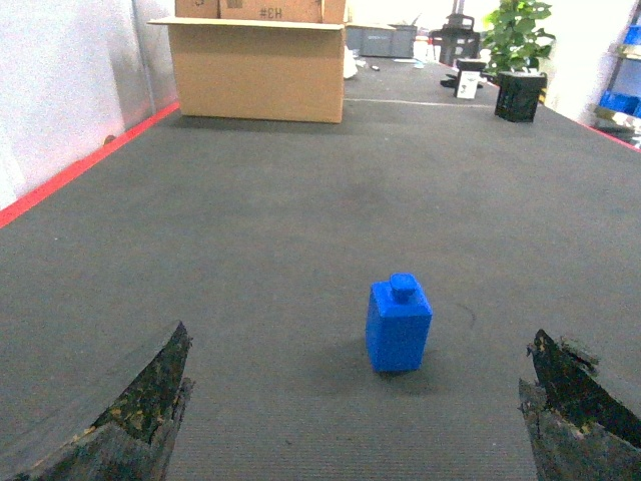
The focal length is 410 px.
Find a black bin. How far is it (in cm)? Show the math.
Pixel: (519, 92)
Edges: (499, 95), (538, 98)
Apparent size = √((538 - 499)² + (98 - 95)²) = 39 px
Actual size ≈ 11.9 cm
Depth = focal length · actual size / apparent size = 410 · 11.9 / 39 = 125.1 cm
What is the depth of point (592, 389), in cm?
7.8
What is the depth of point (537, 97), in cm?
123.0
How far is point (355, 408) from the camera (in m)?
0.337
